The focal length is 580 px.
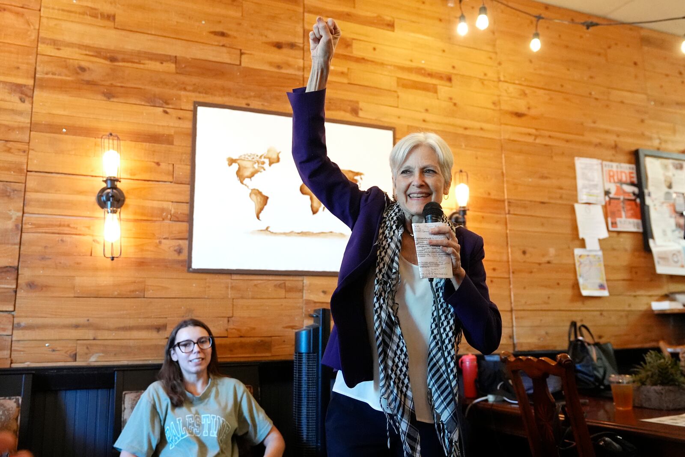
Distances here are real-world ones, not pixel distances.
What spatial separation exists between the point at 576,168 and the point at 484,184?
0.84 metres

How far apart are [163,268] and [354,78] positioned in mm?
1647

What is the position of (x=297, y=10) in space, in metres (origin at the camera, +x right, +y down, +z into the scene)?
(-0.27, -1.34, 3.55)

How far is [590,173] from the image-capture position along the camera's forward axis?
426cm

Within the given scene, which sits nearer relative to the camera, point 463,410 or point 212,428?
point 212,428

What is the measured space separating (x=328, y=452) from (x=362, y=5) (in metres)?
3.09

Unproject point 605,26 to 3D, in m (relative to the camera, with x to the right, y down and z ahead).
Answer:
(2.07, -1.59, 4.55)

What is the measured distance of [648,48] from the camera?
467 cm

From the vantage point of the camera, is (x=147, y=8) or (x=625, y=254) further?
(x=625, y=254)

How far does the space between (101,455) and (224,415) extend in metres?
0.74

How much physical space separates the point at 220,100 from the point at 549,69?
249 cm

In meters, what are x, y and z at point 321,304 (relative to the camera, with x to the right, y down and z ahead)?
(-0.12, 0.44, 3.33)

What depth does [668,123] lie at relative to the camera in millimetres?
4629

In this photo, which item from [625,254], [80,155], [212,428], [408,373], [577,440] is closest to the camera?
[408,373]

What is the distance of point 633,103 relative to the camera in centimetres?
453

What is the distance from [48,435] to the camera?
108 inches

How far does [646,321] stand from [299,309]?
8.73ft

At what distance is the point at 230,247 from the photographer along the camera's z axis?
10.4 ft

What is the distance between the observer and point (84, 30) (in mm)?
3080

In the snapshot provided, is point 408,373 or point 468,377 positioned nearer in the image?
point 408,373

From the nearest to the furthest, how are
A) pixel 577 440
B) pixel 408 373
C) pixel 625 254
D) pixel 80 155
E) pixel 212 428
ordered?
1. pixel 408 373
2. pixel 577 440
3. pixel 212 428
4. pixel 80 155
5. pixel 625 254

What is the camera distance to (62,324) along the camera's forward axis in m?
2.84

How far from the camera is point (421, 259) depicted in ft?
4.06
